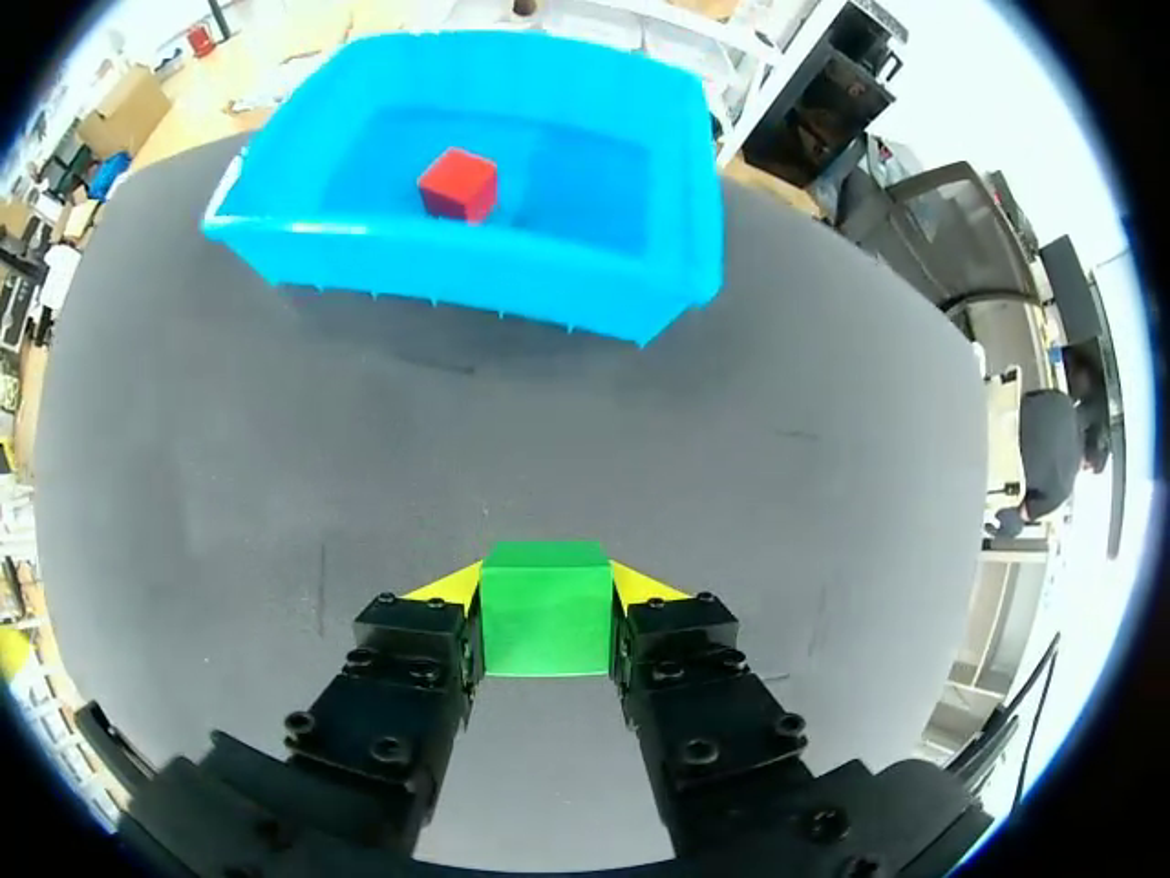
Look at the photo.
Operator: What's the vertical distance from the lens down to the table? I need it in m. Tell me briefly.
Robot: The camera is at 0.176 m.
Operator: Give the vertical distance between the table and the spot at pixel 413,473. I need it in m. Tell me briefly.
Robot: Its height is 0.000 m.
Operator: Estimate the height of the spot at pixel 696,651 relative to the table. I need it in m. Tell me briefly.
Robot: Its height is 0.103 m.
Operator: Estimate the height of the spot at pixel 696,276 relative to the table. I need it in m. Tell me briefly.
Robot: It's 0.072 m up.
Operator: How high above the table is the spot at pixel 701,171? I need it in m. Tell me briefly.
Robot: Its height is 0.072 m.
